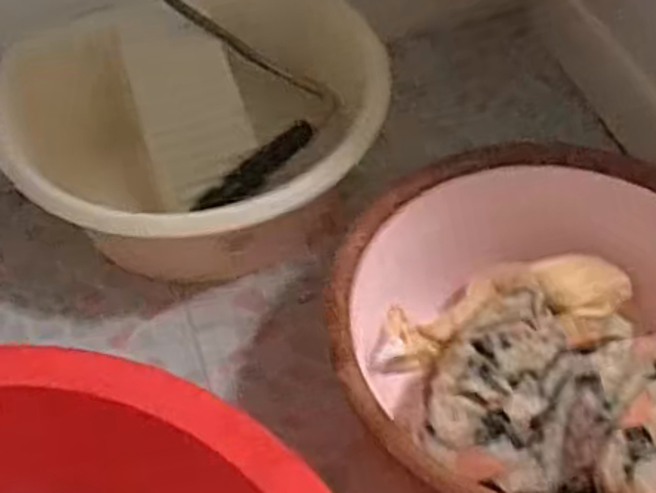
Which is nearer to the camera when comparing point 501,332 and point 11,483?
point 11,483

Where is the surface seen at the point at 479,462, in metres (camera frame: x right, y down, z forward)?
(0.137, 0.196, 0.820)

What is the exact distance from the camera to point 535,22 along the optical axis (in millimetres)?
1151

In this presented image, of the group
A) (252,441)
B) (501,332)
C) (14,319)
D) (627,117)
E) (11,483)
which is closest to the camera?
(252,441)

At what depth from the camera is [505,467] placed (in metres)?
0.821

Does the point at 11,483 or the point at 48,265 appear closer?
the point at 11,483

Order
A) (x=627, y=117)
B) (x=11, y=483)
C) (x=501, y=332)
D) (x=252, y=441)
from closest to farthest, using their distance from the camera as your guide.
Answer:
(x=252, y=441)
(x=11, y=483)
(x=501, y=332)
(x=627, y=117)

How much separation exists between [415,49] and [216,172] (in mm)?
343

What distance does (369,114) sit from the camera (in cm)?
94.8

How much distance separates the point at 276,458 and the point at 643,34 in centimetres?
65.2

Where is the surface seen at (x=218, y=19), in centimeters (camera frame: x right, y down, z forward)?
(-13.7, -28.4, 111.0)

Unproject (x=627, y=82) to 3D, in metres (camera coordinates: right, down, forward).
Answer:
(0.350, -0.193, 1.066)

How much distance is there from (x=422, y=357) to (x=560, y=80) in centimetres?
44.9

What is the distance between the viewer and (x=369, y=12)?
1.170 meters

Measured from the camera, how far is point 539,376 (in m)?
0.865

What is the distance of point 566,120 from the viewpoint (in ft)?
3.794

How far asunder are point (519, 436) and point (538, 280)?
0.169 m

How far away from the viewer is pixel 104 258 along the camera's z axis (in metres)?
1.018

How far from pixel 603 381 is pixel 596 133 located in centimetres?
42.1

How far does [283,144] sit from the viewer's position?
1.047m

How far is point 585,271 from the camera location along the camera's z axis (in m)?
0.917

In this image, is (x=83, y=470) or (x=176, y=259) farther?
(x=176, y=259)

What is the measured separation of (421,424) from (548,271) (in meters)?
0.204
